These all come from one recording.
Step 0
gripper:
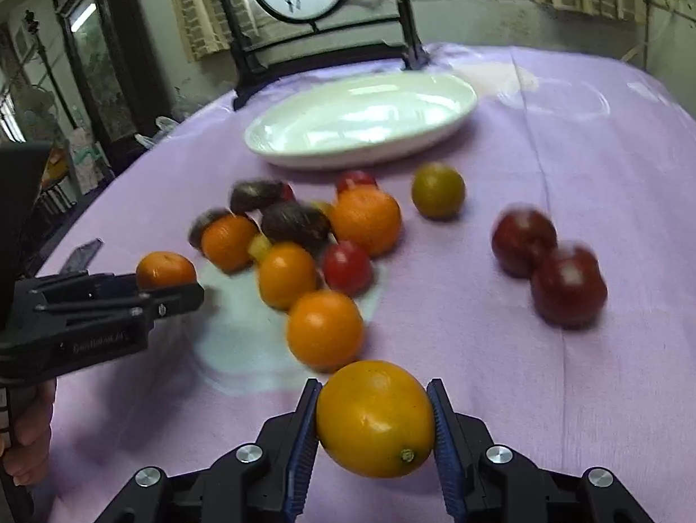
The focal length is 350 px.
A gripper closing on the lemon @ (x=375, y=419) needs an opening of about 3.4 cm.
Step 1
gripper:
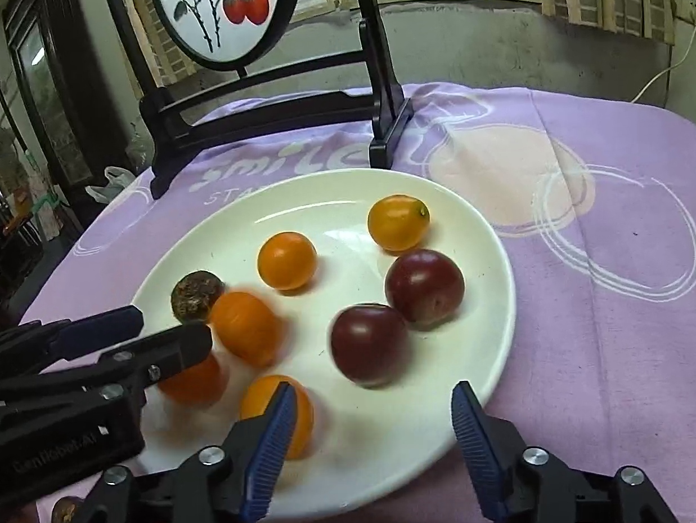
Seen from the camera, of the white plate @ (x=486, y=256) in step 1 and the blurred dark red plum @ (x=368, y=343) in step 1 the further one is the white plate.
